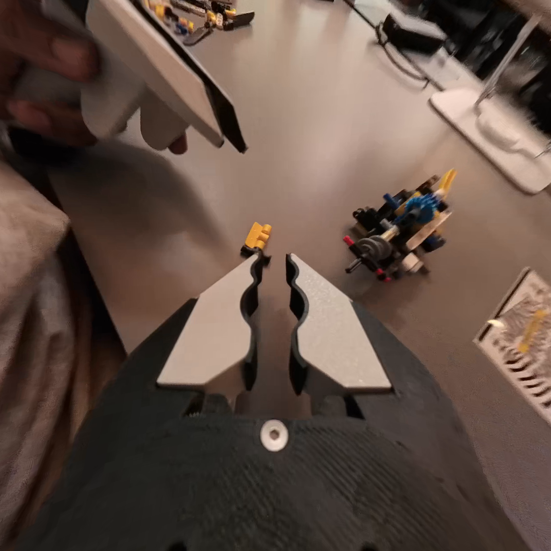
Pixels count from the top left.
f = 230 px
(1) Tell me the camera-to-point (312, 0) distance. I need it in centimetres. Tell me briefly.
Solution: The range from the camera to point (312, 0) is 43 centimetres.
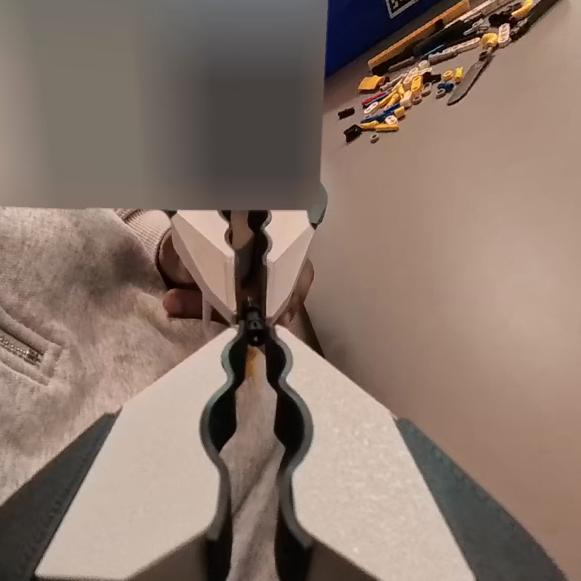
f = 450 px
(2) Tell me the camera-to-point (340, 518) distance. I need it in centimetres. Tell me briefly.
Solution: The range from the camera to point (340, 518) is 7 centimetres.
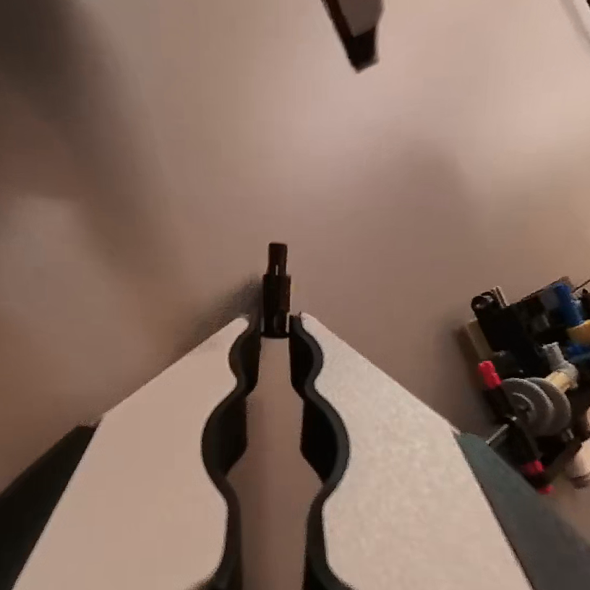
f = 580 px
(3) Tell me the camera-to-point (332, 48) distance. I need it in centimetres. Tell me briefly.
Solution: The range from the camera to point (332, 48) is 25 centimetres.
